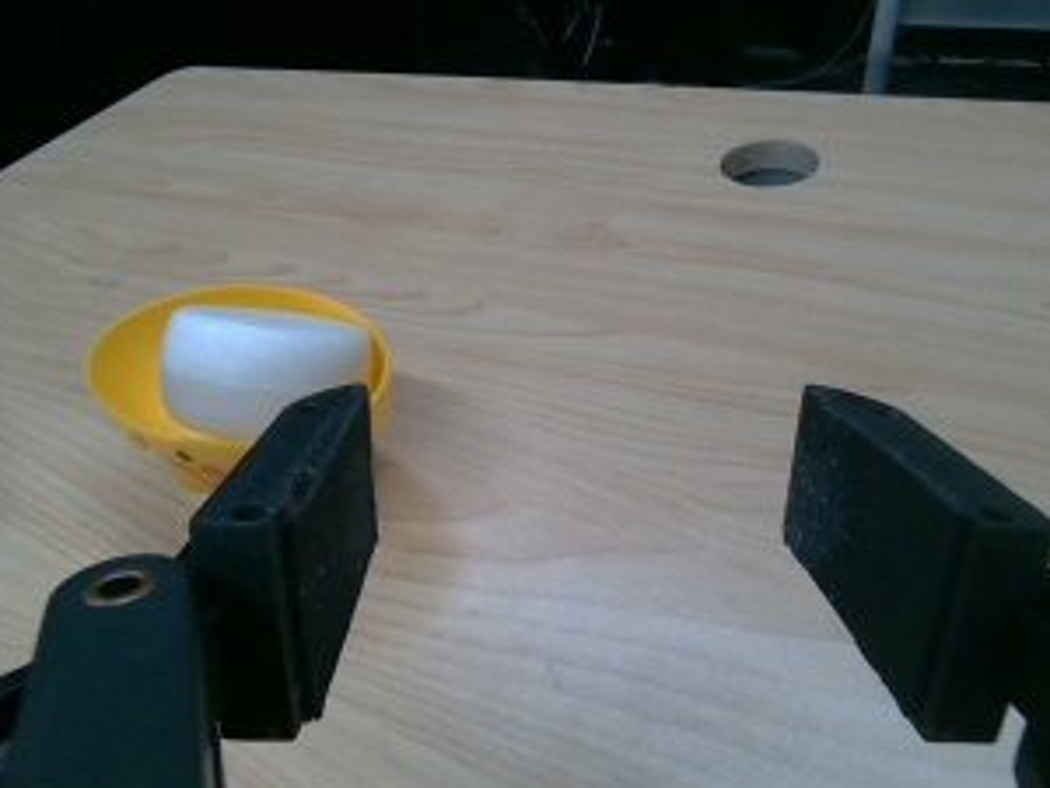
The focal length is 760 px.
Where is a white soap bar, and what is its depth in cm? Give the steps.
Position in the image: (250, 358)
Endpoints: (162, 371), (365, 371)
Size in the image = 365 - 162 = 203 px
Physical size ≈ 6.0 cm
Distance = focal length · physical size / size in the image = 760 · 6.0 / 203 = 22.5 cm
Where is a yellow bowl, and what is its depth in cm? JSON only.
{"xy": [120, 365], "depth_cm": 28.4}
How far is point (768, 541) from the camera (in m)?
0.239
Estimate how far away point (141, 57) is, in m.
0.973
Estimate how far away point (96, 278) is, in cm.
43.1
